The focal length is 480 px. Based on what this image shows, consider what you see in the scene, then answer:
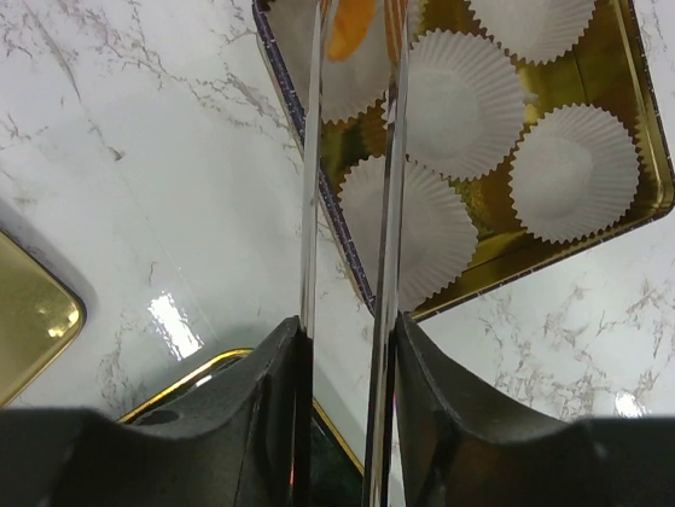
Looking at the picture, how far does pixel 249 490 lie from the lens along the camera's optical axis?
6.9cm

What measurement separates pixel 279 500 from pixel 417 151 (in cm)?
18.0

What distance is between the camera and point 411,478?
102 millimetres

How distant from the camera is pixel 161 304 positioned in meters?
0.263

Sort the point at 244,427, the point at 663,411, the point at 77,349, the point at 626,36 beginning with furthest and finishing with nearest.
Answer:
1. the point at 663,411
2. the point at 77,349
3. the point at 626,36
4. the point at 244,427

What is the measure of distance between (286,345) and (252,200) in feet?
0.530

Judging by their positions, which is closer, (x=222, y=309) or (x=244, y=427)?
(x=244, y=427)

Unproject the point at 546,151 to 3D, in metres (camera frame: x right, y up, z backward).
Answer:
(0.111, 0.054, -0.248)

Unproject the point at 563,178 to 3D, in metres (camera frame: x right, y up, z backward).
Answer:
(0.123, 0.041, -0.254)

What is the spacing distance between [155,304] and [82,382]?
59 millimetres

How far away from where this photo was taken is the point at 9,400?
25.4cm

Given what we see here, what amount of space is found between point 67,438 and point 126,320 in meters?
0.248

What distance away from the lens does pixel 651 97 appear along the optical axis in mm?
229

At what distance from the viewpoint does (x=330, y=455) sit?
277 mm

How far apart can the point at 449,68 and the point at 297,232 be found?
11.7 centimetres

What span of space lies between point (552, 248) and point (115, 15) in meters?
0.255

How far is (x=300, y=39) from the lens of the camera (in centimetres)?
22.7

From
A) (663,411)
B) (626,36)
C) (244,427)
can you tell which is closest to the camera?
(244,427)

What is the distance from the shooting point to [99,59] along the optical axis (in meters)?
0.246

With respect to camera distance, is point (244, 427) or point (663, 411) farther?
point (663, 411)

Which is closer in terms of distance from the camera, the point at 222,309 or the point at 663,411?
the point at 222,309

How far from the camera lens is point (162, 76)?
9.87 inches

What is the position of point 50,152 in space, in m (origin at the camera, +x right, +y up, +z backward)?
(-0.148, 0.052, -0.248)
